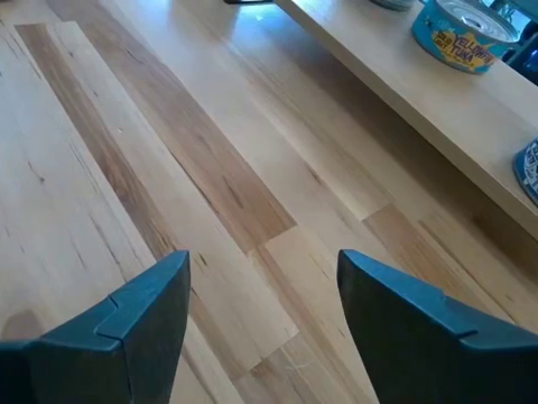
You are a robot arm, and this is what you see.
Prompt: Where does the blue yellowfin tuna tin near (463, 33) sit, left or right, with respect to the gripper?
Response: right

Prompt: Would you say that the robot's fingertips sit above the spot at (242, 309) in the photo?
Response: yes

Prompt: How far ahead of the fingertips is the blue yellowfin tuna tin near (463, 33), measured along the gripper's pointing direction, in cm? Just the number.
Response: 23.7

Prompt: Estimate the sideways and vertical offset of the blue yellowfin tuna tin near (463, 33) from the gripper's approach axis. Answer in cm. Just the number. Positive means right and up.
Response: (18.1, 8.2)

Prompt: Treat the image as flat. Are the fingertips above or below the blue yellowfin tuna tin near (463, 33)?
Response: below

